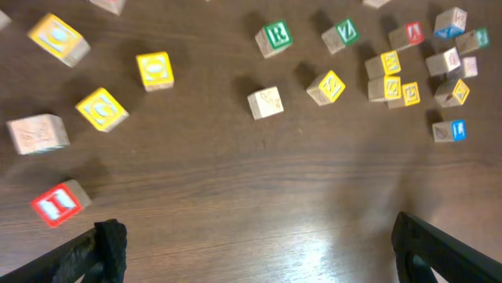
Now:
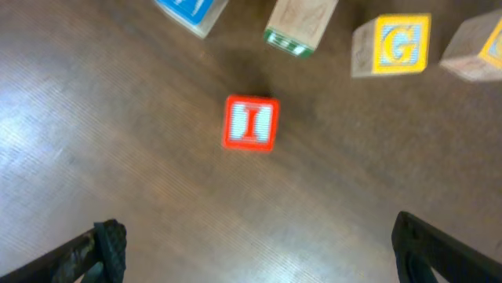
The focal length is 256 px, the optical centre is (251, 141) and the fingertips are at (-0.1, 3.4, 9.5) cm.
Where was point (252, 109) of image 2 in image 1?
[51, 198]
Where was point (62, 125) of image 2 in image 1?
out of view
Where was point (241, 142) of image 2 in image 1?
[61, 217]
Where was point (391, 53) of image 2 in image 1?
[100, 116]
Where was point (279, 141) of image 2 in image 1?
[97, 195]
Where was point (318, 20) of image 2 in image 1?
[47, 132]
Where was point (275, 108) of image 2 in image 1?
[64, 187]
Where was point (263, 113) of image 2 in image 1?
[60, 195]
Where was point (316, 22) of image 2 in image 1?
[47, 134]
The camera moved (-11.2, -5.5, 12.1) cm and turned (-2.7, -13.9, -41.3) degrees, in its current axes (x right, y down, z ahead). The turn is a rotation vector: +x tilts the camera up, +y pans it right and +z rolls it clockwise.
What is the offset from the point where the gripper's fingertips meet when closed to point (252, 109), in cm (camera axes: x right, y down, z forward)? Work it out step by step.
In image 1: (51, 198)
Lens distortion: small
Without the rotation = (51, 198) rotated by (2.7, 13.9, 41.3) degrees = (146, 73)
Shift in x = 146 − 252 = -106 px
Pixels from centre = 146 − 251 = -105 px
Depth = (focal length × move right − pixels from centre × move ahead) ÷ shift = (256 × (-11.2) − (-105) × 12.1) ÷ (-106) = (-2867.2 − (-1270.5)) ÷ (-106) = -1596.7 ÷ (-106) = 15.1 cm
Right of the camera = (x − centre x) × depth ÷ focal length = (252 − 251) × 15.1 ÷ 256 = 0.1 cm
Down from the camera = (y − centre y) × depth ÷ focal length = (109 − 141) × 15.1 ÷ 256 = -1.9 cm
From the fingertips = (right, down, depth) − fingertips = (0.1, -1.9, 15.1) − (-0.1, 3.4, 9.5) = (0.2, -5.3, 5.6) cm
Between the fingers? no
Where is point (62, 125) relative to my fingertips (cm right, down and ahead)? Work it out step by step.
In image 1: out of view, so can't triangulate
Depth by eye ≈ 17.6 cm
Right of the camera ≈ -13.2 cm
Down from the camera ≈ -1.2 cm
From the fingertips = (right, down, depth) − fingertips = (-13.2, -1.2, 17.6) − (-0.1, 3.4, 9.5) = (-13.1, -4.6, 8.1) cm
Between the fingers? no
